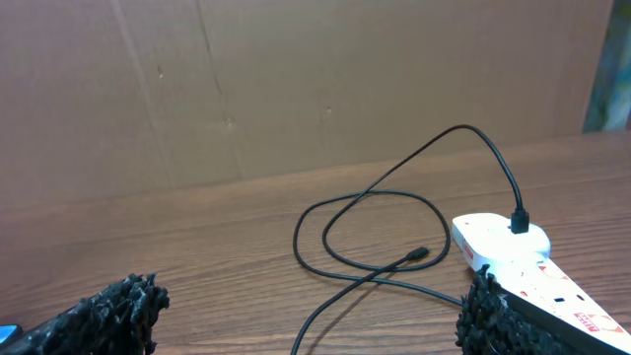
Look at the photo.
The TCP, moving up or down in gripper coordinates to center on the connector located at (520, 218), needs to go 3.1 inches down.
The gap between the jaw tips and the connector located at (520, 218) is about 10.3 inches.
